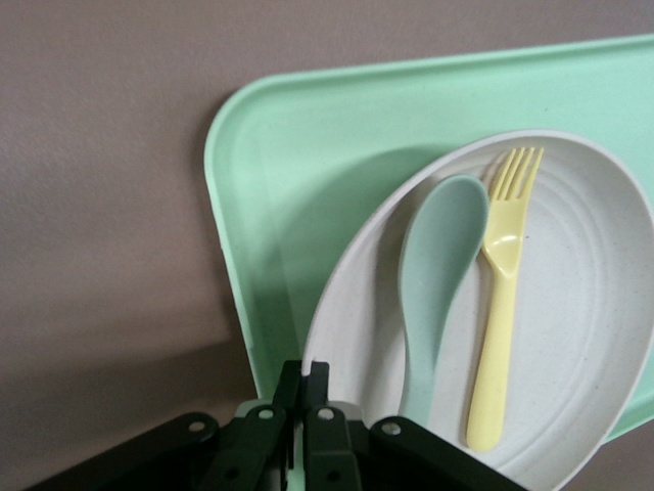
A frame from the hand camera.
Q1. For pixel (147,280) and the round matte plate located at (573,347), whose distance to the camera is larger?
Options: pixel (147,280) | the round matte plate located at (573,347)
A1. the round matte plate located at (573,347)

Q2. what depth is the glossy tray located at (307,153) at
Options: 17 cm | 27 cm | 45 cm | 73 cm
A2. 17 cm

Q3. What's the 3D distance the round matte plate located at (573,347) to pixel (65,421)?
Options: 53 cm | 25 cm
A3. 25 cm

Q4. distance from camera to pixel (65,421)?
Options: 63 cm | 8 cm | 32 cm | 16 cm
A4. 16 cm

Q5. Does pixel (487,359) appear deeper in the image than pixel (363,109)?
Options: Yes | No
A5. Yes

